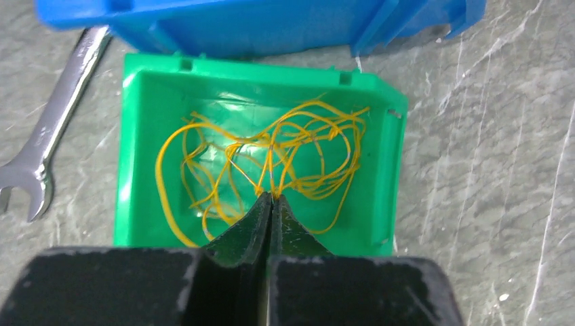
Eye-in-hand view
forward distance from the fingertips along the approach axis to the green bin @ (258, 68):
2.5 inches
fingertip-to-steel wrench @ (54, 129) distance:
8.1 inches
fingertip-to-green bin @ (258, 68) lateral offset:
0.4 inches left
